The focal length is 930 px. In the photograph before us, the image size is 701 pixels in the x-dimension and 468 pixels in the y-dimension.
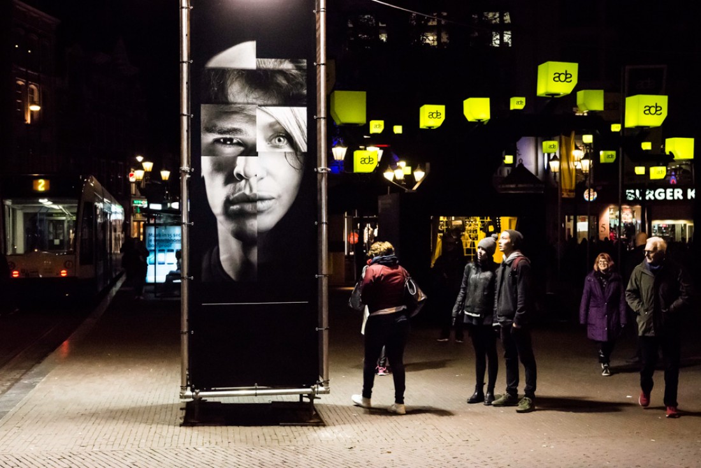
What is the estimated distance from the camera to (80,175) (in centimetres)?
2258

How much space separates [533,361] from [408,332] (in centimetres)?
132

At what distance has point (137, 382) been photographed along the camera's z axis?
11.2 metres

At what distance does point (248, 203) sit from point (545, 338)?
27.9 feet

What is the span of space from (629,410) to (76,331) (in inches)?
439

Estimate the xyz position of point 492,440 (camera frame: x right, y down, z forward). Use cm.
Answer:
(121, 176, 796)

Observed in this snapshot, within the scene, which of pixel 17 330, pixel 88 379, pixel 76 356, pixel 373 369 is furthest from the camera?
pixel 17 330

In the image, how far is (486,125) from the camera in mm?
18984

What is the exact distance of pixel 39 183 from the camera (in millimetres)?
22000

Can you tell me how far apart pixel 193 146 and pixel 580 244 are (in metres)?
27.9

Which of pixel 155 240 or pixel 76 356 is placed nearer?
pixel 76 356

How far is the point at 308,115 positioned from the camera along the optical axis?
338 inches

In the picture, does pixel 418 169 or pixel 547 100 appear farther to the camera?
pixel 547 100

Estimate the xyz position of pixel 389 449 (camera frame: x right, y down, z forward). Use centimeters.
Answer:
(32, 177, 763)

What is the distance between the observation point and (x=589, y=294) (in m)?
12.1

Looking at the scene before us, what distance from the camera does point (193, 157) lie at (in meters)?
8.41

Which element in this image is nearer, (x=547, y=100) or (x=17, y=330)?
(x=17, y=330)

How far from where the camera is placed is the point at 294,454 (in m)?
7.46

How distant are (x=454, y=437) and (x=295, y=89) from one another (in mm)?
3429

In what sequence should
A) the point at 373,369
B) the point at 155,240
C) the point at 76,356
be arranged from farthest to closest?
the point at 155,240 → the point at 76,356 → the point at 373,369

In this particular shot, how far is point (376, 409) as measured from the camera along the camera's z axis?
9414 mm

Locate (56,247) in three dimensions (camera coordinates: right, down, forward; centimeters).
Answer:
(-697, 32, 2206)

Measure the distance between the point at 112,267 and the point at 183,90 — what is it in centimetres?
2302
